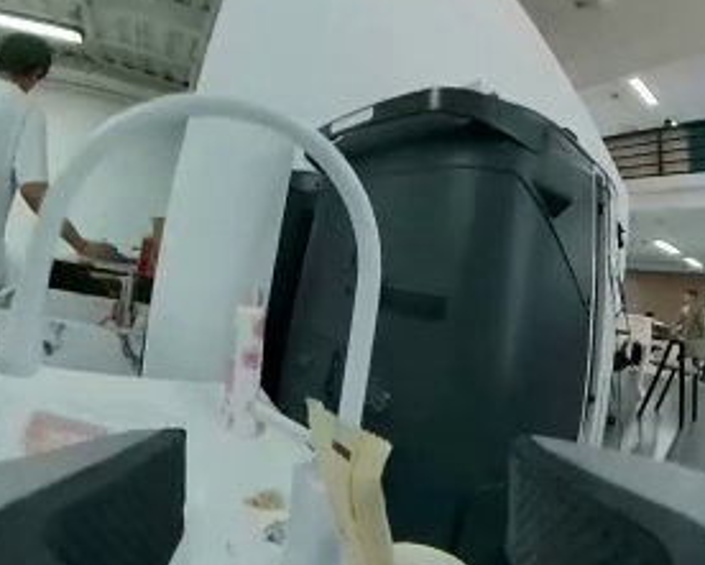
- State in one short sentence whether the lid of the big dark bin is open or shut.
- The lid of the big dark bin appears to be shut.
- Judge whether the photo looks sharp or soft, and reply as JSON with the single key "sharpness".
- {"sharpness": "soft"}
- What's the camera depth reading for the spot at pixel (266, 346)? Round it. Reply in plain English.
- The camera is separated from the spot at pixel (266, 346) by 34 in.
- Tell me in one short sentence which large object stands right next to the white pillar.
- A large dark wheeled bin stands next to the white pillar.
- Estimate, in the real 3D scene, the distance from the spot at (356, 507) to the white arched faucet at (310, 152). Round it. Reply in plain English.
- As the crow flies, the spot at (356, 507) to the white arched faucet at (310, 152) is 8 in.
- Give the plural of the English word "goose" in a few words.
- The plural is "geese".
- Which is the closer of the two, the white arched faucet at (310, 152) or the spot at (356, 507)? Reply in plain English.
- Comparing the white arched faucet at (310, 152) with the spot at (356, 507), the nearer to the camera is the spot at (356, 507).
- Looking at this photo, what's the depth of the spot at pixel (703, 167)? Round it. Reply in plain English.
- By my estimate, the spot at pixel (703, 167) is 154 in from the camera.
